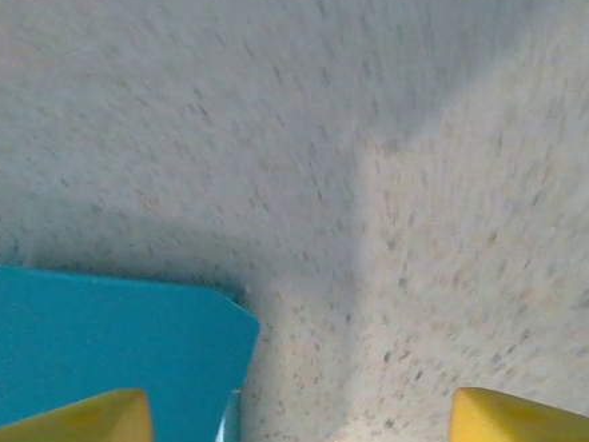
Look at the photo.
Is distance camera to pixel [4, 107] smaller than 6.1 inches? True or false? False
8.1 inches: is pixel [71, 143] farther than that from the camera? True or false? True
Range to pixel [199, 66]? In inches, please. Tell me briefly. Pixel [199, 66] sits 10.9 inches from the camera.
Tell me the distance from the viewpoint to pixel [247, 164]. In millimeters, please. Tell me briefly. From the viewpoint of this photo, pixel [247, 164] is 269 millimeters away.
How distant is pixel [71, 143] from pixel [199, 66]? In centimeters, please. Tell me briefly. Pixel [71, 143] lies at a distance from pixel [199, 66] of about 10.1 centimeters.
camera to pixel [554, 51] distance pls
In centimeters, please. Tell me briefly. In this image, the depth of pixel [554, 51] is roughly 21.0 centimeters.
